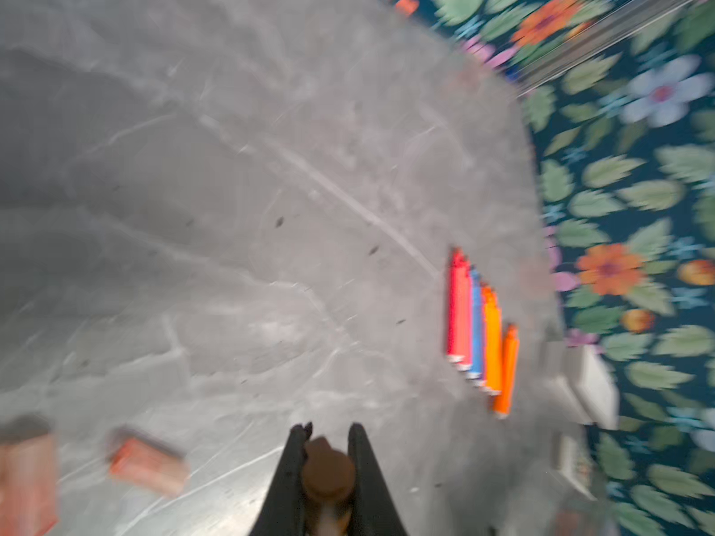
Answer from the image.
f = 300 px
Q: By how much does the camera's distance to pixel [439, 240] exceed its distance to pixel [187, 408]? (Unit: millimeters)
A: 199 mm.
Q: Say which is more distant from the camera: pixel [551, 229] or pixel [409, 462].
A: Pixel [551, 229].
Q: Find the distance between pixel [257, 378] and the camera. (Unit: millimeters)
A: 198 mm.
Q: Between pixel [465, 222] and pixel [293, 238], which is at greater depth?
A: Pixel [465, 222].
Q: what's the real distance pixel [465, 222] to pixel [551, 229]
(Unit: millimeters)
A: 328 mm.
